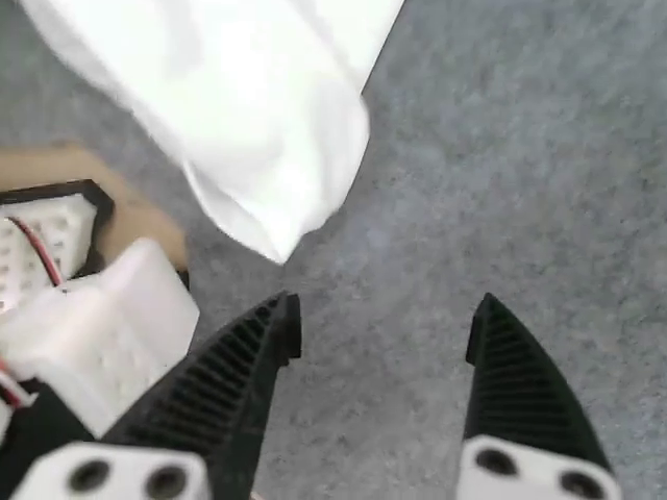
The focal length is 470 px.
- Which is farther from the spot the photo was taken from, the point at (21,88) or the point at (212,280)?
- the point at (212,280)
- How much farther away does the point at (94,140) sit than the point at (533,361), in mm?
- approximately 84 millimetres
- Is the point at (529,71) nearer the camera than the point at (442,470), or is it the reverse?
- the point at (529,71)
- What's the z-distance of the point at (28,265) from the camera, in mm?
- approximately 179 millimetres
